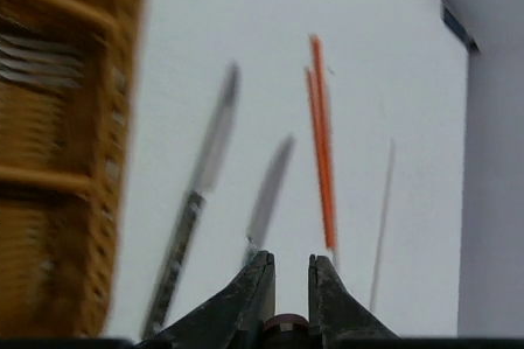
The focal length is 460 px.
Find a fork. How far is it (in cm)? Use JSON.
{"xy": [4, 56], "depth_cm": 24.8}
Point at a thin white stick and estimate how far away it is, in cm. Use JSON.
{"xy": [392, 145], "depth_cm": 59.8}
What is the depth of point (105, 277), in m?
0.242
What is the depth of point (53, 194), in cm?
26.3
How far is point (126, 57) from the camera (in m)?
0.250
